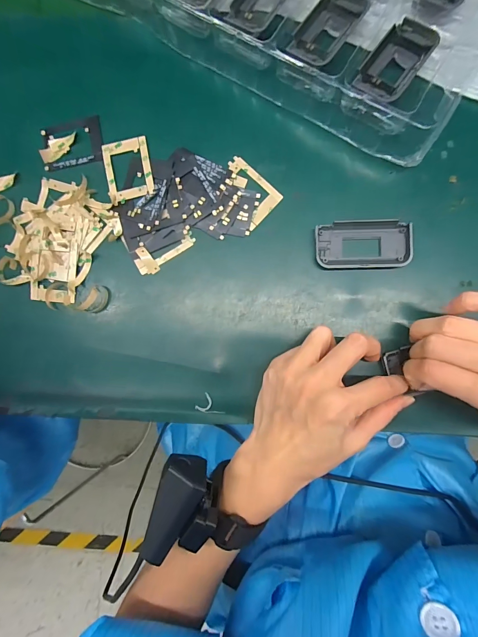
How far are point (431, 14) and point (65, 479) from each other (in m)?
1.236

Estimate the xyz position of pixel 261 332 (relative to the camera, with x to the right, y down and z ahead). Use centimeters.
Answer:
(1.9, 1.2, 27.0)

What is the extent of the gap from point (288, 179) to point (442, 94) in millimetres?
136

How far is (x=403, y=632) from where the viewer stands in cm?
18.7

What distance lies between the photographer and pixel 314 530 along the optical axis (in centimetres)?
32.3

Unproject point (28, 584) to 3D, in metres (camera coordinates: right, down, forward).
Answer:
(-0.689, 0.871, 1.053)

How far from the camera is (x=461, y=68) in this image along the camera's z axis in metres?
0.267

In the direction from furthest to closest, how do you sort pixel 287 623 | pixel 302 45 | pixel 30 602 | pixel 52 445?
pixel 30 602 > pixel 52 445 > pixel 302 45 > pixel 287 623

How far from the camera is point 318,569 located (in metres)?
0.232

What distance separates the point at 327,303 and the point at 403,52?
0.687ft

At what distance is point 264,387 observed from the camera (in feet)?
0.817

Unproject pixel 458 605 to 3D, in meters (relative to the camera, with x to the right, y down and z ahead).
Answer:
(0.131, 0.171, 0.192)

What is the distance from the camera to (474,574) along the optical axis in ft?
0.673

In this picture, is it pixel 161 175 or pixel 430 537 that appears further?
pixel 430 537

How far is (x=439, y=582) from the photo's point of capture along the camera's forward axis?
0.205m

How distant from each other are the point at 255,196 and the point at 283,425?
0.186 m

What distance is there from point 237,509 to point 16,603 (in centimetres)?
134.6

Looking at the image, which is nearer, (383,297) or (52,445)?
(383,297)

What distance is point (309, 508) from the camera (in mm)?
335

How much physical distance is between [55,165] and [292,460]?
1.032 ft

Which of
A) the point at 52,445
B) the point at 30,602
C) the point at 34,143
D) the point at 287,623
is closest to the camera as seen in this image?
the point at 287,623

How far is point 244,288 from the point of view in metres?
0.273

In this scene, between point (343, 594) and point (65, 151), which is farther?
point (65, 151)
